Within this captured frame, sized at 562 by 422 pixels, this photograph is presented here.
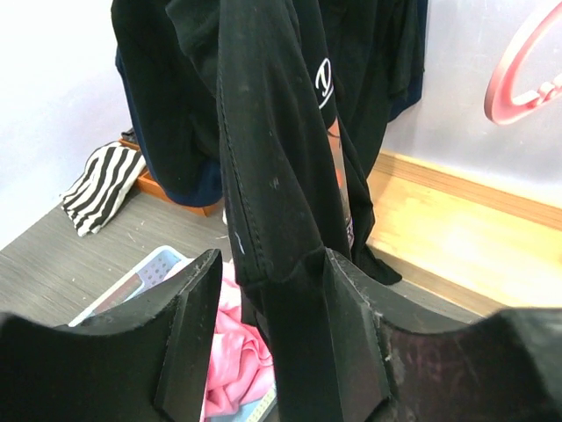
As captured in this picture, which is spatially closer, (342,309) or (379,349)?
(379,349)

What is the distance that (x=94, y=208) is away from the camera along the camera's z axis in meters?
0.748

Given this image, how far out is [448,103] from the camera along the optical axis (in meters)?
0.638

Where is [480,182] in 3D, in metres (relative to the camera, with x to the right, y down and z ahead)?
(0.371, -0.059, 0.620)

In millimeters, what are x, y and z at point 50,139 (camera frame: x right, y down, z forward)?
(-530, -177, 800)

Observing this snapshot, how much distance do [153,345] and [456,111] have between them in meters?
0.712

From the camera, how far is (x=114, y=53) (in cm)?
87.6

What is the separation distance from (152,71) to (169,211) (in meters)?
0.441

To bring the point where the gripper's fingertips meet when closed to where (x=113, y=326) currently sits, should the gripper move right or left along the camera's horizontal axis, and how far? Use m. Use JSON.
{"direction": "left", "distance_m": 0.029}

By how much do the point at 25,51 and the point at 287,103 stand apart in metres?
0.821

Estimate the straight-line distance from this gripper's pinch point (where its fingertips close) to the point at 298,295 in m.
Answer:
0.021

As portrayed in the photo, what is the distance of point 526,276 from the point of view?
534 mm

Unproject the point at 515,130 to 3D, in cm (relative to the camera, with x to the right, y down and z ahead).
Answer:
(42.9, -15.1, 61.2)

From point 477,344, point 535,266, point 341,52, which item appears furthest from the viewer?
point 535,266

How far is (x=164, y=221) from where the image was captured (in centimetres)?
72.4

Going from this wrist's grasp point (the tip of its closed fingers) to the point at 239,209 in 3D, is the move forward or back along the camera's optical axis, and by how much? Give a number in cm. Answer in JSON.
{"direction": "back", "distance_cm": 2.3}

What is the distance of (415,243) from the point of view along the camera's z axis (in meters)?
0.602

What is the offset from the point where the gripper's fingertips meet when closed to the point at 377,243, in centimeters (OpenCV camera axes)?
(16.4, 2.7, 40.3)

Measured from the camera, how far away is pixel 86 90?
33.11 inches

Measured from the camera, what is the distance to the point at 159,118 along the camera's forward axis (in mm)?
359

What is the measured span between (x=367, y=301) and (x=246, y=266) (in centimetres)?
5.3

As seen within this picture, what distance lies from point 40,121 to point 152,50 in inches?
24.06

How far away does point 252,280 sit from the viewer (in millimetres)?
128

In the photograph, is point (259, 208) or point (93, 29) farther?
point (93, 29)

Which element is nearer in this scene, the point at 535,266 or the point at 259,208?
the point at 259,208

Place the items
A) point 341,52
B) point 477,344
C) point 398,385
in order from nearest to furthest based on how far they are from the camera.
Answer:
point 477,344 → point 398,385 → point 341,52

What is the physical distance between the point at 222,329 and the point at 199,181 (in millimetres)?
200
